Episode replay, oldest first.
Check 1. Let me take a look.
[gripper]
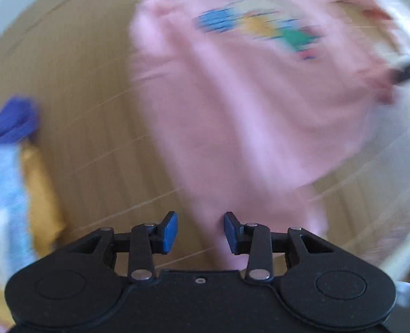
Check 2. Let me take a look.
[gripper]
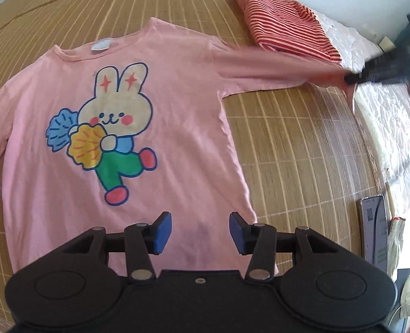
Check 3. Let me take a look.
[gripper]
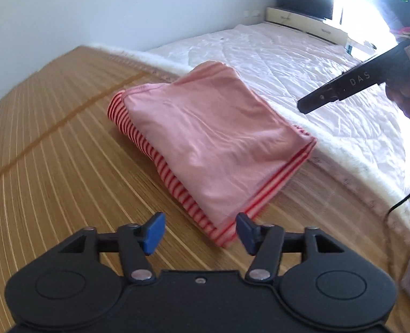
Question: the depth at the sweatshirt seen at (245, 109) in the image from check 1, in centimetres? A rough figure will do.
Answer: approx. 16cm

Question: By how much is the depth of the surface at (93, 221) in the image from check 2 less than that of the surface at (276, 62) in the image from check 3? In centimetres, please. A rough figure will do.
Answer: 108cm

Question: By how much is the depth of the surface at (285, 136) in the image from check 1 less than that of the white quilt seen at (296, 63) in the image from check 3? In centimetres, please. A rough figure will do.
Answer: 110cm

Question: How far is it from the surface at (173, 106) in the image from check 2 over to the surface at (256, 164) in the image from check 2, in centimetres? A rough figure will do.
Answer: approx. 12cm

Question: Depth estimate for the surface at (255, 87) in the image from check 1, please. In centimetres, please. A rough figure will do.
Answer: approx. 17cm

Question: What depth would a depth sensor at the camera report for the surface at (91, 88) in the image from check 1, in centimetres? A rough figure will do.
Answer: approx. 19cm

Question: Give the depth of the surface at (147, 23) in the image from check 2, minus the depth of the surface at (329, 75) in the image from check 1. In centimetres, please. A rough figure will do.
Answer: 13cm

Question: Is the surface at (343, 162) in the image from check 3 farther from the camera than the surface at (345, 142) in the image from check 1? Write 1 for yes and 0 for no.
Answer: 1

